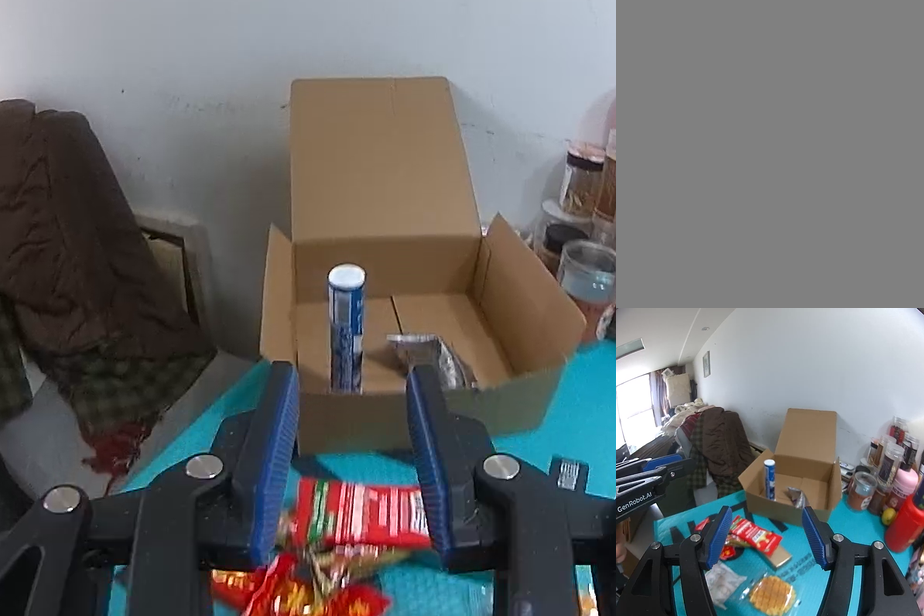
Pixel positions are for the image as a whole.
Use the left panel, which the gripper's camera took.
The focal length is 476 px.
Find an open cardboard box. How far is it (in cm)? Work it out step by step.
Position in the image: (536, 325)
Endpoints: (267, 267), (540, 261)
Size in the image = sqrt((540 - 267)^2 + (267 - 261)^2) = 273 px
True size: about 27.2 cm
Distance from the camera = focal length * true size / size in the image = 476 * 27.2 / 273 = 47.4 cm
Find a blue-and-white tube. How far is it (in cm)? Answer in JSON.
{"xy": [347, 329], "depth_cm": 38.1}
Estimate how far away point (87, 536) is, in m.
0.06
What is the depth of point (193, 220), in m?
0.99
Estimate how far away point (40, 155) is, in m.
0.68
